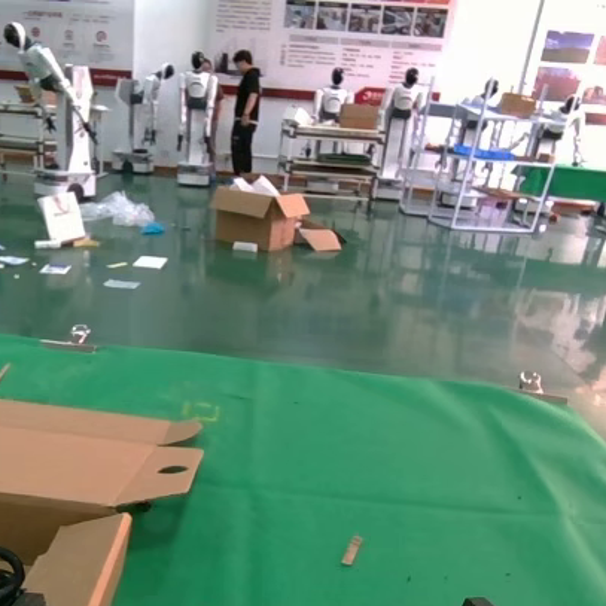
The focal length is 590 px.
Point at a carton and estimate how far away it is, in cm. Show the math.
Location: (250, 216)
Endpoints: (217, 215), (295, 224)
Apparent size = √((295 − 217)² + (224 − 215)²) = 79 px
True size ≈ 56.5 cm
Distance = focal length × true size ÷ apparent size = 590 × 56.5 ÷ 79 = 422.0 cm
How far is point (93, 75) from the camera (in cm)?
544.7
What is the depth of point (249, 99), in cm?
518.3
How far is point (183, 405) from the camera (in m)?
0.635
